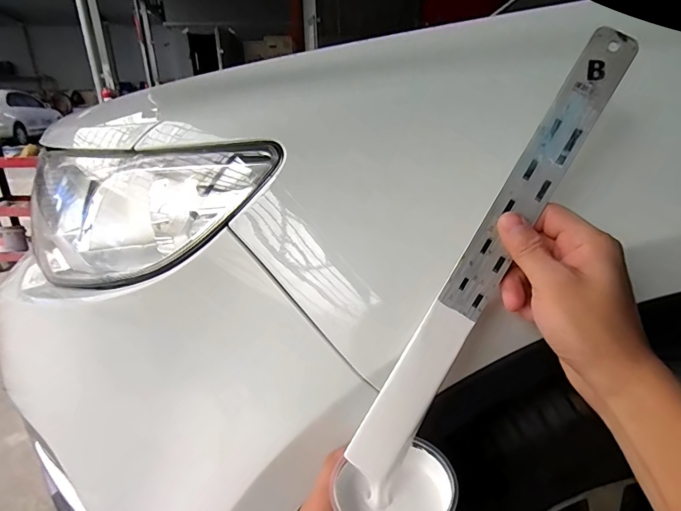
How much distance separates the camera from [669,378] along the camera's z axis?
0.209m

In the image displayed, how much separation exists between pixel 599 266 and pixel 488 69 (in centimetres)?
34.1

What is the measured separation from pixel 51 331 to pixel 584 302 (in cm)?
61.5

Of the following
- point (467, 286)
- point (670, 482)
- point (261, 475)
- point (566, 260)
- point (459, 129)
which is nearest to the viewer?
point (670, 482)

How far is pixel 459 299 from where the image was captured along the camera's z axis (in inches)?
11.24

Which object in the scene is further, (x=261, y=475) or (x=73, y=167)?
(x=73, y=167)

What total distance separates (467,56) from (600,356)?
391 millimetres

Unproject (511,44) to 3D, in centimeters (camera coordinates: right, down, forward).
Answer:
(19.8, -24.5, 47.5)

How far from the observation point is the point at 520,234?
267 mm

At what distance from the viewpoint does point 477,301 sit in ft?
0.934

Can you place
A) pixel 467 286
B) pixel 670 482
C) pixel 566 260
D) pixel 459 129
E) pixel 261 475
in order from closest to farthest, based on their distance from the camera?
pixel 670 482 < pixel 566 260 < pixel 467 286 < pixel 261 475 < pixel 459 129

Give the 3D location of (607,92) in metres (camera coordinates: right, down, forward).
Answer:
(0.177, -0.108, 0.272)

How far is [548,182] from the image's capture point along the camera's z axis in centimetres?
27.7

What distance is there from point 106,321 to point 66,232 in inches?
5.73

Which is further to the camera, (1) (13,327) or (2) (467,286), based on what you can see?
(1) (13,327)

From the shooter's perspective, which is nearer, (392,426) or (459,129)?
(392,426)

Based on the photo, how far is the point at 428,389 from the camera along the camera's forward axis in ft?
0.937

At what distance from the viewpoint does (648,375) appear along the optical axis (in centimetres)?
21.2

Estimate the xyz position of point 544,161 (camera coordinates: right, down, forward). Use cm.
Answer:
(13.8, -6.4, 27.7)

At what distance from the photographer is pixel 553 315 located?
239 mm

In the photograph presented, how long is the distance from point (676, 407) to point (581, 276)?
7.7 cm

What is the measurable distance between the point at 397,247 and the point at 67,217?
46.5 centimetres

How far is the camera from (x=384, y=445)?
291 mm
